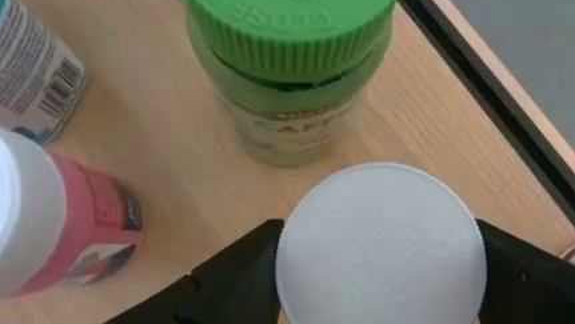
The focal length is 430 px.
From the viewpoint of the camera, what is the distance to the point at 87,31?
0.579 feet

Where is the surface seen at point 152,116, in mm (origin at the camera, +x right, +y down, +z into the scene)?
(-50, -17, 169)

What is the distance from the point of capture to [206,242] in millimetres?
159

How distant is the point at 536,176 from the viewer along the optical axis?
16.6cm

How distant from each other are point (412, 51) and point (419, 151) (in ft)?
0.140

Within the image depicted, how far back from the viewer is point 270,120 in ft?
0.358

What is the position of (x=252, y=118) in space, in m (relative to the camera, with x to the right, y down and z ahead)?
(-0.008, -0.011, 0.112)

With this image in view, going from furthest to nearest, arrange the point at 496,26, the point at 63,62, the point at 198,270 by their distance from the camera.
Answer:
1. the point at 496,26
2. the point at 63,62
3. the point at 198,270

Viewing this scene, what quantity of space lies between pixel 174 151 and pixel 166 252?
0.037m

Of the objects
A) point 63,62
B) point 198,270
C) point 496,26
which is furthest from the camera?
point 496,26

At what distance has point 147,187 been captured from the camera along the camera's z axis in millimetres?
164

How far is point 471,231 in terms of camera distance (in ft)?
0.287

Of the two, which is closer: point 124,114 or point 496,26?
point 124,114

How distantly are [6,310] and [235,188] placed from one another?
0.085 meters

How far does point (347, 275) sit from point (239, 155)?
8.6 cm

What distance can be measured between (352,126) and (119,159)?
3.43 inches

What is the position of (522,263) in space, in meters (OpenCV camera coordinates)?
(0.043, 0.019, 0.074)

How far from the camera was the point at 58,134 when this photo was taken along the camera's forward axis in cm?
16.8

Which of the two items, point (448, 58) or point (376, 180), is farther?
point (448, 58)

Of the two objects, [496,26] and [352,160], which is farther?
[496,26]

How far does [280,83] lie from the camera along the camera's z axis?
89 millimetres

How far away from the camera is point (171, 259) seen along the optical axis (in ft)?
0.519
